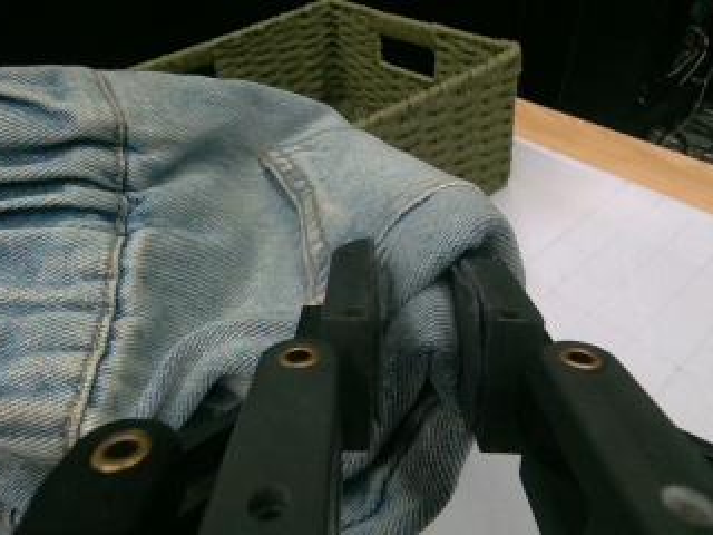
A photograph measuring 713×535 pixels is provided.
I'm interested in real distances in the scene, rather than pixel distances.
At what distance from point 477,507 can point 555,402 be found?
210 millimetres

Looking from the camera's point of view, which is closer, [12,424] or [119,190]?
[12,424]

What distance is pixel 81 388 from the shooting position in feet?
0.347

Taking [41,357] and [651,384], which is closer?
[41,357]

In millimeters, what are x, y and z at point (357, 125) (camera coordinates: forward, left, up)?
(302, -1, 88)

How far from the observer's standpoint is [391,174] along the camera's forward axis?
13.3 centimetres

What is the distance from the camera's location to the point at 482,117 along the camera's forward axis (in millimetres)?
367

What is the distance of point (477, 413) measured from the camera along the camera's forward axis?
0.081 meters

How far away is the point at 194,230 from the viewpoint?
153 millimetres

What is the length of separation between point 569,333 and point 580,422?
0.903 feet

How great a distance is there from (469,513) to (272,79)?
1.485 feet

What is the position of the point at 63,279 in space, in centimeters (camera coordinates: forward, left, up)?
(13.0, 7.7, -0.3)

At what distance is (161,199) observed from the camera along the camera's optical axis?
0.502 feet

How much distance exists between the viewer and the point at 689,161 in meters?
0.447

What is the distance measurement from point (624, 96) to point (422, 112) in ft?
4.537

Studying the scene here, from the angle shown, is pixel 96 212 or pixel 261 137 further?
pixel 261 137

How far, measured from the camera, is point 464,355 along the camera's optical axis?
0.088m

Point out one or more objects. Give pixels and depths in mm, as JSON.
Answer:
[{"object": "shorts", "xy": [415, 335], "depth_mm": 93}]
